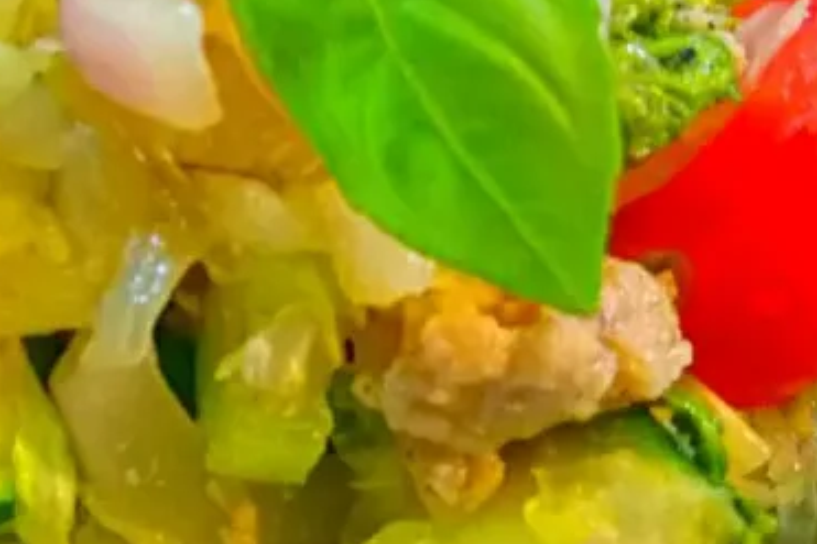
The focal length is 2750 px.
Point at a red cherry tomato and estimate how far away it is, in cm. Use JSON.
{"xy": [791, 203], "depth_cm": 20.0}
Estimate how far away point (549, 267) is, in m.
0.171
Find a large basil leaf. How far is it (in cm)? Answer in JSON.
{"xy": [426, 31], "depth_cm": 17.6}
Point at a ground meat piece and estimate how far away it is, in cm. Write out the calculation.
Pixel: (525, 360)
Edges: (366, 388), (679, 331)
Size in pixels = sqrt((679 - 366)^2 + (388 - 331)^2) = 318 px
Real size ≈ 2.1 cm
Distance from the camera = focal length * real size / size in pixels = 2750 * 2.1 / 318 = 18.2 cm
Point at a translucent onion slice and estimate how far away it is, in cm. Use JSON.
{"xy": [137, 38], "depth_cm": 18.1}
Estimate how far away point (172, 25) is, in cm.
18.0
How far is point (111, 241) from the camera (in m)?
0.189
